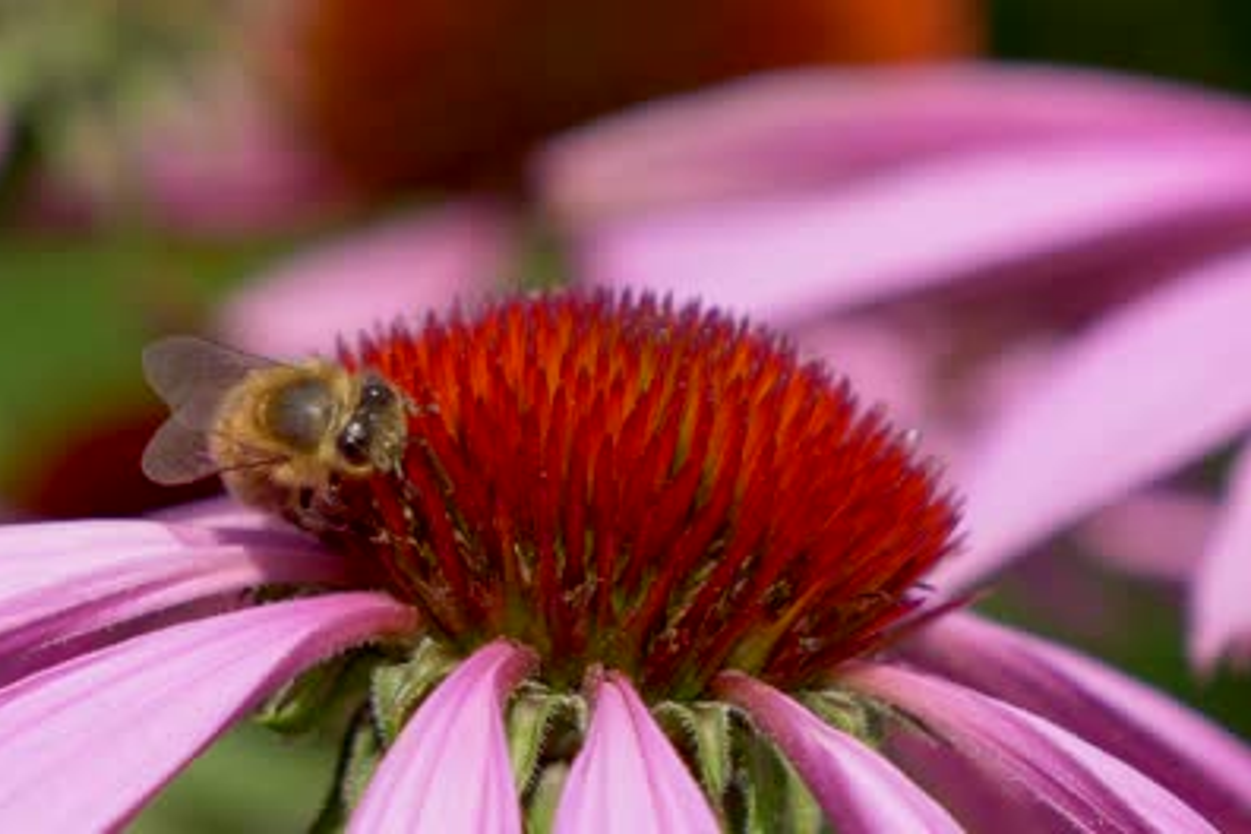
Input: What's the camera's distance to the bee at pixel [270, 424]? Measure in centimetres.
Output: I'd say 23.5 centimetres.
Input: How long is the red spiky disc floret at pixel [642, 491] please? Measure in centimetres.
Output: It's 2.8 centimetres long.
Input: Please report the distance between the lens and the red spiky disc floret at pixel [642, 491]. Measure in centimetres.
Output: Roughly 23.3 centimetres from the viewpoint.
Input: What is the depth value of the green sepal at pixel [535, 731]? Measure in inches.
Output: Estimated at 8.7 inches.
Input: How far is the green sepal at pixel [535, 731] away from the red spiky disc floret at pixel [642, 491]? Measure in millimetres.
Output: ~16 millimetres
